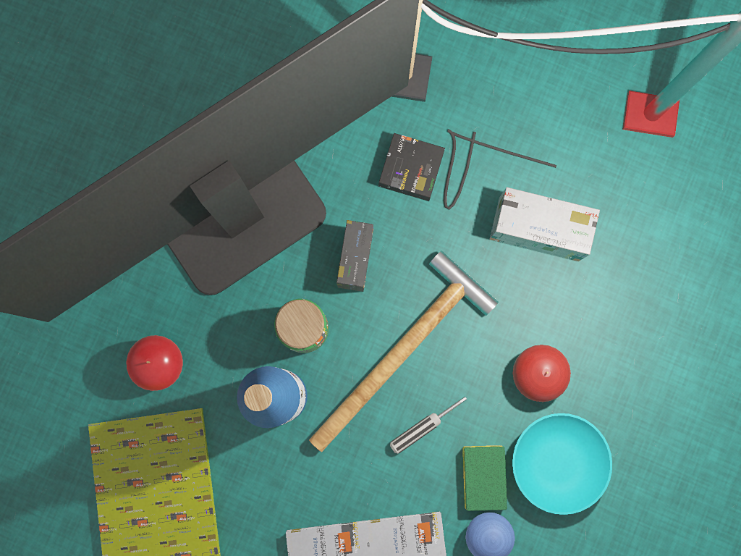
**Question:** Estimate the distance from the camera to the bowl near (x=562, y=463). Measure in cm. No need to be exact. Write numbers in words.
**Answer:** one hundred forty centimetres

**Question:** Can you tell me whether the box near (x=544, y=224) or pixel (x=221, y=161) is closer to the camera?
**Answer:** pixel (x=221, y=161)

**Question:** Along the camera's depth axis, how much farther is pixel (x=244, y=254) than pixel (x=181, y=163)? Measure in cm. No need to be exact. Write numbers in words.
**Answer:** thirty-five centimetres

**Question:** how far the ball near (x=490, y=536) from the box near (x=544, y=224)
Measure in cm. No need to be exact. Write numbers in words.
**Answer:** forty-three centimetres

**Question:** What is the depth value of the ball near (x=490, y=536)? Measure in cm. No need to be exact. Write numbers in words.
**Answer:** one hundred thirty-three centimetres

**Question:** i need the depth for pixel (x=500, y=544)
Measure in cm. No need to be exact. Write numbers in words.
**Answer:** one hundred thirty-three centimetres

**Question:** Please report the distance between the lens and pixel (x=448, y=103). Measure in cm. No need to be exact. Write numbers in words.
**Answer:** one hundred forty-six centimetres

